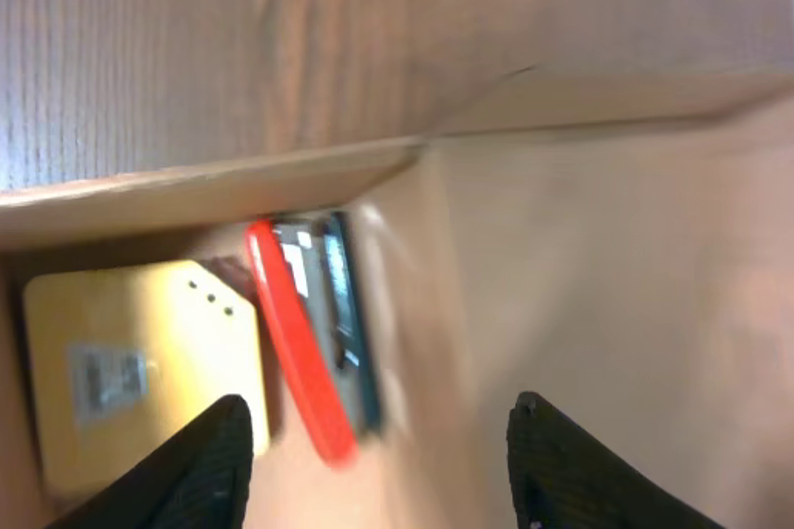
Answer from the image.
What forward advance puts the fingertips level with the yellow notepad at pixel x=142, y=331?
approximately 8.5 cm

Would the gripper still be short of the box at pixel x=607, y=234 after advancing 31 cm in the direction it points? Return a boolean.
false

Please report the left/right offset of the box from the gripper.
right by 12.0 cm

Does reaching the yellow notepad mean moving the hand left or right?
left

